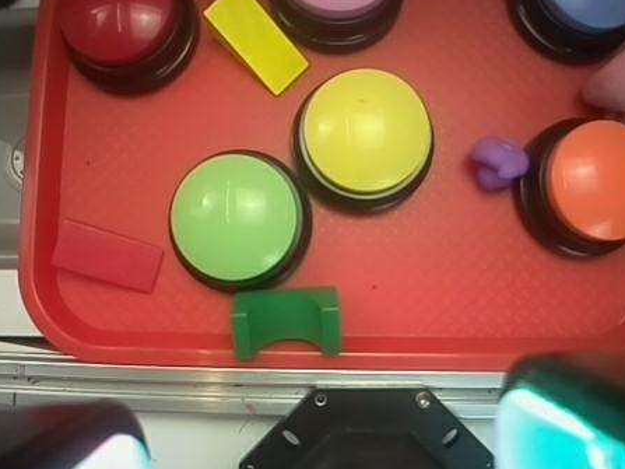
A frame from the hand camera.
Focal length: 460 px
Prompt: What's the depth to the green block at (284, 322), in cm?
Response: Around 27.2 centimetres

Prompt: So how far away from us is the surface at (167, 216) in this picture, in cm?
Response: Around 29.5 centimetres

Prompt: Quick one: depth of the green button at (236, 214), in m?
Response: Around 0.261 metres

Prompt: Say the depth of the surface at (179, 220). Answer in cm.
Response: Around 26.3 centimetres

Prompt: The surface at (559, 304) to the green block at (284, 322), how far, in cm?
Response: Around 17.8 centimetres

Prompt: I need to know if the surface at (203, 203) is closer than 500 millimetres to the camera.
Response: Yep

